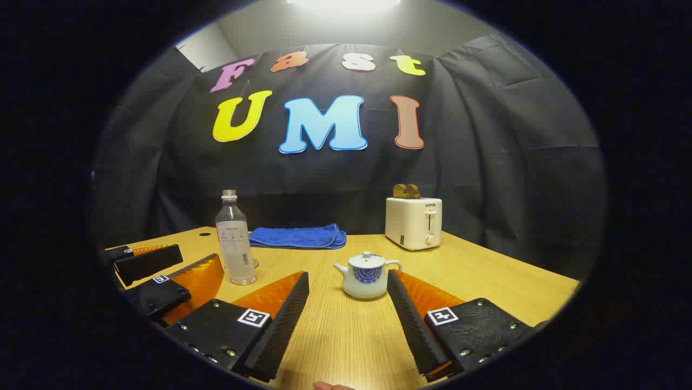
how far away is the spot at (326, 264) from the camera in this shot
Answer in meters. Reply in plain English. The spot at (326, 264) is at a depth of 0.394 m.
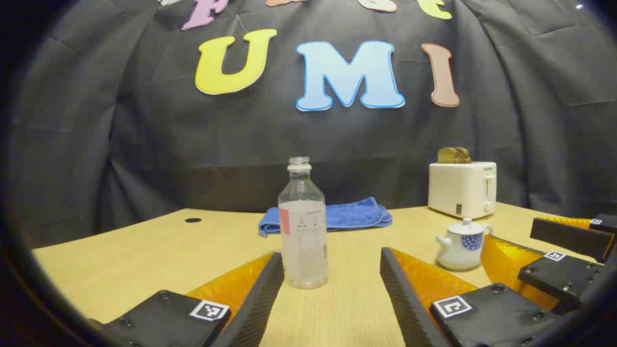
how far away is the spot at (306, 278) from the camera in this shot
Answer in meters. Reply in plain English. The spot at (306, 278) is at a depth of 0.272 m.
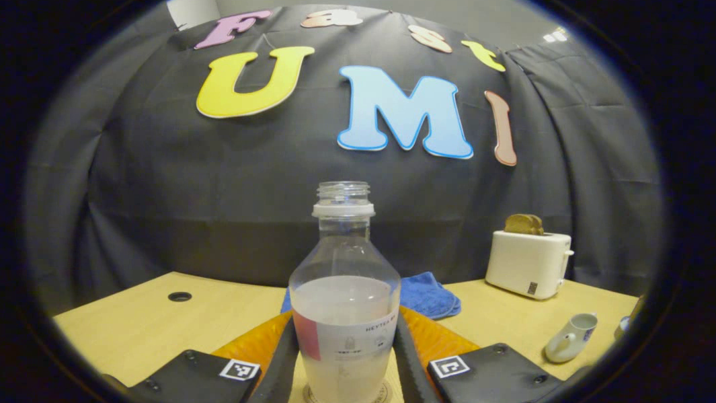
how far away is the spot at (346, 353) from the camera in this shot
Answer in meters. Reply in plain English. The spot at (346, 353) is at a depth of 0.084 m.
